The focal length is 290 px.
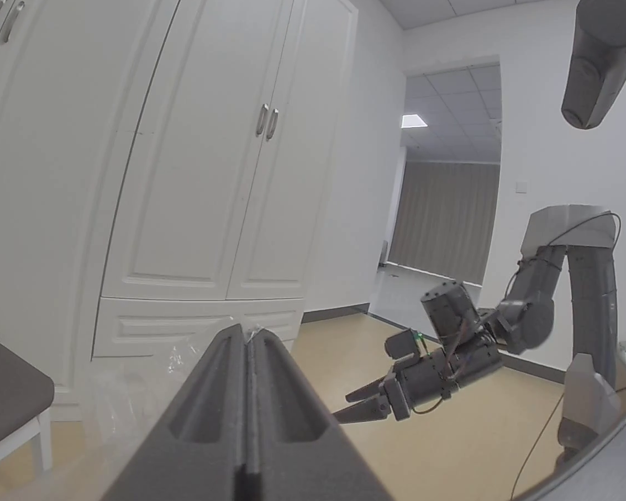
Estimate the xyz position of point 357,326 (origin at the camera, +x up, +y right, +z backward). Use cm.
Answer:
(-63.1, 37.7, -244.1)

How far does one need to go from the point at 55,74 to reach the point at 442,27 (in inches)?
127.76

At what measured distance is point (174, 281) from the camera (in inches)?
30.28

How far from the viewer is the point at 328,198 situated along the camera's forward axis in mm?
1164

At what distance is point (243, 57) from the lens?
0.730 meters

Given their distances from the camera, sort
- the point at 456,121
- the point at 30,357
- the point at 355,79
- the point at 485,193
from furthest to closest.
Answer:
the point at 485,193, the point at 456,121, the point at 355,79, the point at 30,357

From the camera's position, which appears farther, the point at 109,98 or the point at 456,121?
the point at 456,121

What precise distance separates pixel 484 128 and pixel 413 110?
1357 mm

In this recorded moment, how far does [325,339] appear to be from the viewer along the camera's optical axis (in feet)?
6.586

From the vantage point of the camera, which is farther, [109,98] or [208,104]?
[208,104]

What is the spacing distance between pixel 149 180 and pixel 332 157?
726 millimetres

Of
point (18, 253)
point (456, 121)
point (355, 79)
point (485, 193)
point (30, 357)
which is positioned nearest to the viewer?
point (18, 253)

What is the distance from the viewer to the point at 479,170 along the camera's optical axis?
5.342m

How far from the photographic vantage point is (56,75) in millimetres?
386

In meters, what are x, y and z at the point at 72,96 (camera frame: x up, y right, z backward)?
(0.330, -0.534, -0.430)

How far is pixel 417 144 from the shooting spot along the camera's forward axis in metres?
5.175

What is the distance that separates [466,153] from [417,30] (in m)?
3.394

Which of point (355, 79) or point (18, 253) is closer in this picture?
point (18, 253)

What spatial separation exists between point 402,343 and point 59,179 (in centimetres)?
73.2

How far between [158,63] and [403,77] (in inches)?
109.46

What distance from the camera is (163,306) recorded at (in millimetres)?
757

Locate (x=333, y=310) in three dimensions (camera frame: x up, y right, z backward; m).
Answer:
(-0.501, 0.182, -2.485)

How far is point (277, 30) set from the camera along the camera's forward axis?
0.791 meters
